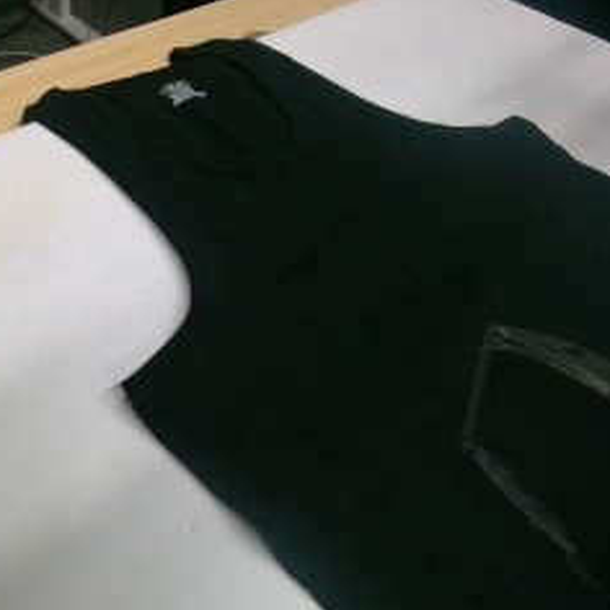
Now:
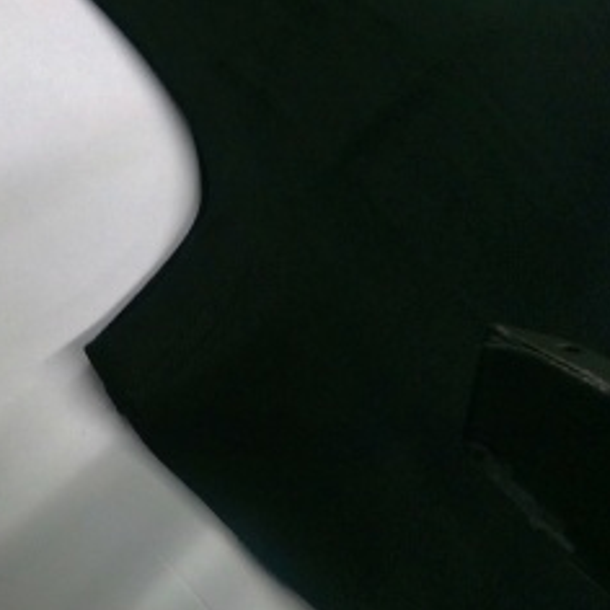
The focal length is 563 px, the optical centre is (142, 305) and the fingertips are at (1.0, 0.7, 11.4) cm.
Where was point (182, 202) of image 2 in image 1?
[179, 308]
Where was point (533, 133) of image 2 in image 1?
[418, 255]
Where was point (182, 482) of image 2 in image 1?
[191, 471]
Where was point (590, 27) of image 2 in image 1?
[468, 181]
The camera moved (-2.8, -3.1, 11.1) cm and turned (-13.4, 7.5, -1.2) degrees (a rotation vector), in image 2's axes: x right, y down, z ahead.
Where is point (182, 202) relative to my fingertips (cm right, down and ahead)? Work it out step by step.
Same point in image 1: (179, 308)
Lens distortion: small
With the camera's turn undone = (179, 308) rotated by (13.4, -7.5, 1.2) degrees = (106, 174)
Disparity in x = 106 - 182 = -76 px
Pixels from centre = 106 - 142 = -36 px
Depth = (focal length × move right - pixels from centre × move ahead) / disparity = (563 × (-2.8) - (-36) × 11.1) / (-76) = (-1576.4 - (-399.6)) / (-76) = -1176.8 / (-76) = 15.5 cm
Right of the camera = (x - centre x) × depth / focal length = (182 - 142) × 15.5 / 563 = 1.1 cm
Down from the camera = (y - centre y) × depth / focal length = (202 - 305) × 15.5 / 563 = -2.8 cm
From the fingertips = (right, down, depth) - fingertips = (1.1, -2.8, 15.5) - (1.0, 0.7, 11.4) = (0.1, -3.5, 4.1) cm
Between the fingers? no
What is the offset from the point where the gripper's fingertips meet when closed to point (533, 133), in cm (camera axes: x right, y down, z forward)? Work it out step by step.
Same point in image 1: (418, 255)
Lens distortion: small
With the camera's turn undone = (418, 255) rotated by (13.4, -7.5, 1.2) degrees = (344, 129)
Disparity in x = 344 - 533 = -189 px
Pixels from centre = 344 - 142 = 202 px
Depth = (focal length × move right - pixels from centre × move ahead) / disparity = (563 × (-2.8) - 202 × 11.1) / (-189) = (-1576.4 - 2242.2) / (-189) = -3818.6 / (-189) = 20.2 cm
Right of the camera ≈ 14.2 cm
Down from the camera ≈ -6.3 cm
From the fingertips = (right, down, depth) - fingertips = (14.2, -6.3, 20.2) - (1.0, 0.7, 11.4) = (13.2, -7.0, 8.8) cm
Between the fingers? no
